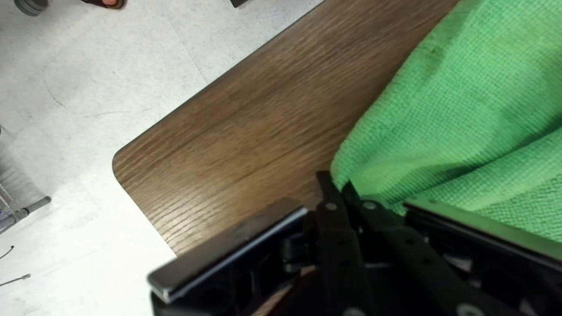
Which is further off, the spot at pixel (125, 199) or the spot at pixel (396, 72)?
The spot at pixel (125, 199).

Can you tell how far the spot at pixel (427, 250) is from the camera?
0.094m.

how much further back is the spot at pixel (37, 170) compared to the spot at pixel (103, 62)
0.179m.

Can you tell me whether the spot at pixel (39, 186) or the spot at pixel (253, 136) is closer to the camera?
The spot at pixel (253, 136).

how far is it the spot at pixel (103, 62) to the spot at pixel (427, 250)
1.167m.

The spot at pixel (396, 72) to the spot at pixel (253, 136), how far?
0.096m.

